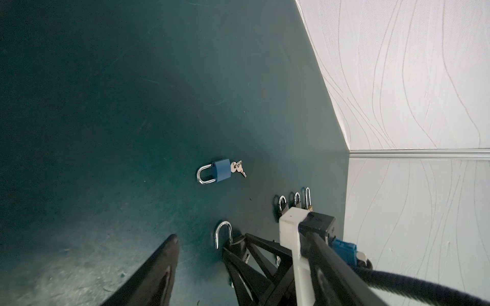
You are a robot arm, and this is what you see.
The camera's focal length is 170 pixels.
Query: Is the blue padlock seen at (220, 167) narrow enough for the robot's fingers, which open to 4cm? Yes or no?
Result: yes
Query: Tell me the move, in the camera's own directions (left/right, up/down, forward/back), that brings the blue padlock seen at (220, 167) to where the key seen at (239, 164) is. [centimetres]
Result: 2.3cm to the right, 0.1cm up, 3.7cm forward
